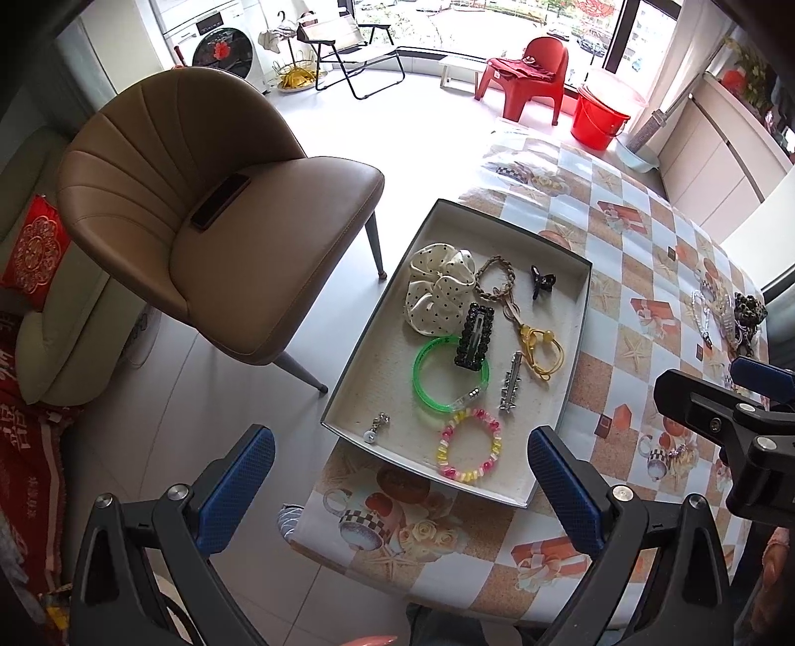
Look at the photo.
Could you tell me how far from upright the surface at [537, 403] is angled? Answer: ~90 deg
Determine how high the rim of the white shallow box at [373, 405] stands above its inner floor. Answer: ~0.024 m
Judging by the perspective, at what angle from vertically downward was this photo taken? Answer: ~22 deg
